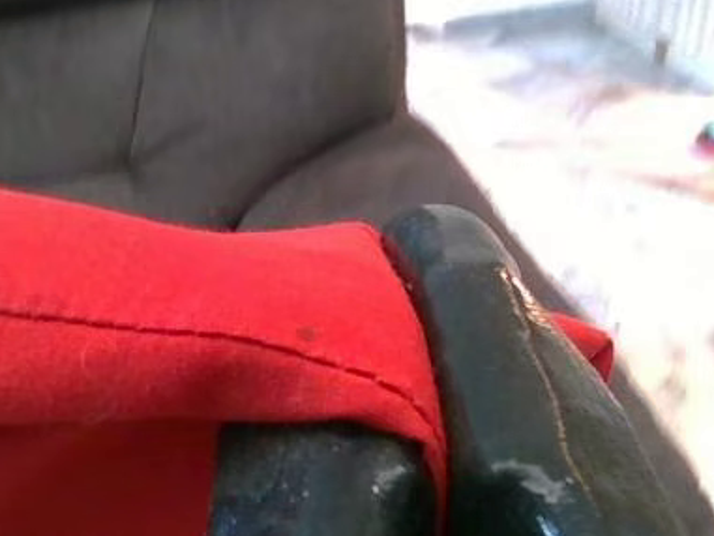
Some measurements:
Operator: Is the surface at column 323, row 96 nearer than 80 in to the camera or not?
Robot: yes
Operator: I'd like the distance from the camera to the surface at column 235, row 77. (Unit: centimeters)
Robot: 84.2 cm
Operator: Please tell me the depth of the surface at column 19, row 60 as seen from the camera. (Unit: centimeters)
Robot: 81.8 cm
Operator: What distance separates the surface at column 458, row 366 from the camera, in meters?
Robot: 0.064 m
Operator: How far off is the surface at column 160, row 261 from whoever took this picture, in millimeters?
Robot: 63 mm
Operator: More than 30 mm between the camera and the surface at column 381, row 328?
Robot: yes
